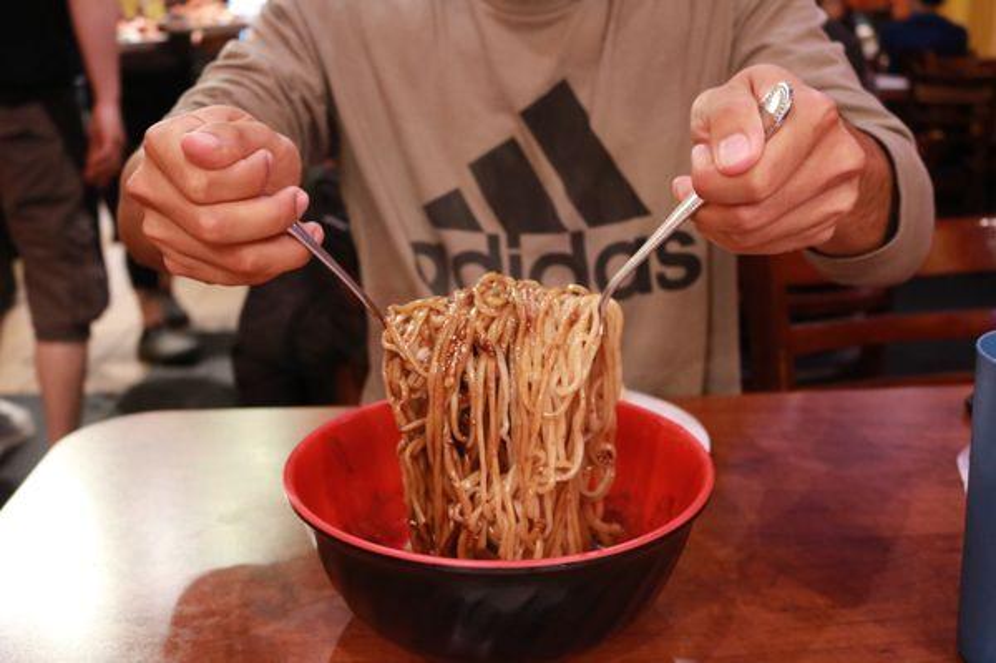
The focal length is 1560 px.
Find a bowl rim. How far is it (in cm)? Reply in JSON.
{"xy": [498, 564], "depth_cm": 67.5}
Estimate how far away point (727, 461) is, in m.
0.939
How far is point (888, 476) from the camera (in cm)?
91.5
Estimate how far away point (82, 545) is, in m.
0.847
